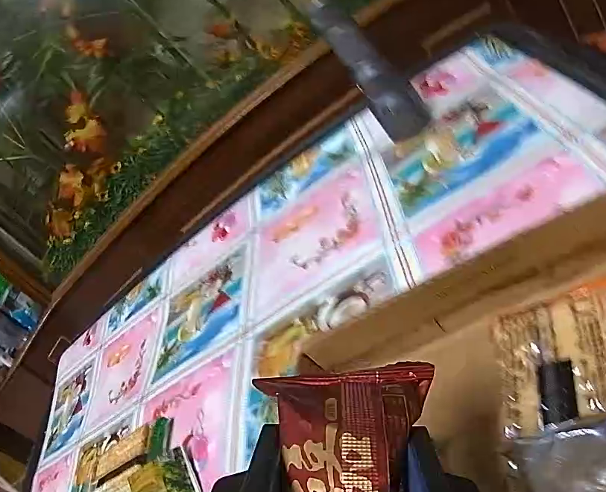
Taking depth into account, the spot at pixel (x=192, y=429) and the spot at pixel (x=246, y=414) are 6.3 centimeters apart.
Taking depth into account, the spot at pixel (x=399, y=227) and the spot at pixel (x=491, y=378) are 15.5 centimeters apart.
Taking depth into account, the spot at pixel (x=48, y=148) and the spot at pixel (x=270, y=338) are 124.1 centimeters apart.
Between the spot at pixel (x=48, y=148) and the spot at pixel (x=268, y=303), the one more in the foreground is the spot at pixel (x=268, y=303).
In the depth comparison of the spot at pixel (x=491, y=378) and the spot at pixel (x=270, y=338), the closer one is the spot at pixel (x=491, y=378).
